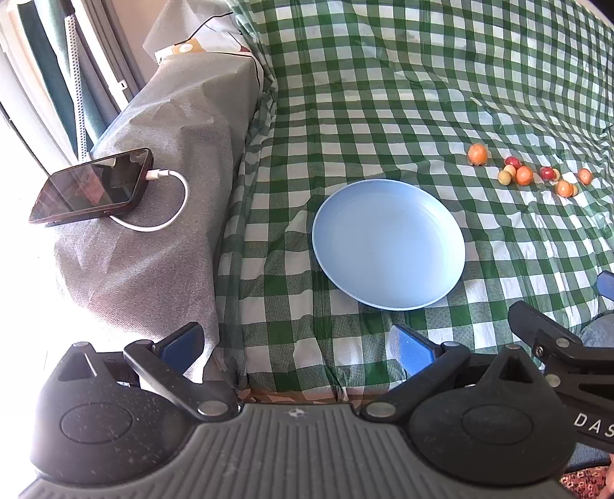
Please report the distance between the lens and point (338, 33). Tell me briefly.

The depth at point (338, 33) is 484 mm.

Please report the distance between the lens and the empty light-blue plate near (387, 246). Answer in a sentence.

The depth at the empty light-blue plate near (387, 246) is 353 mm.

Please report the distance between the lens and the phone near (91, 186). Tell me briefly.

The depth at the phone near (91, 186) is 224 mm.

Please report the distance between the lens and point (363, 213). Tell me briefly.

The depth at point (363, 213) is 376 mm.

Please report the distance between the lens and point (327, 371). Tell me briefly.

The depth at point (327, 371) is 286 mm.

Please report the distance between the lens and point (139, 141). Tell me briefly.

The depth at point (139, 141) is 270 mm.

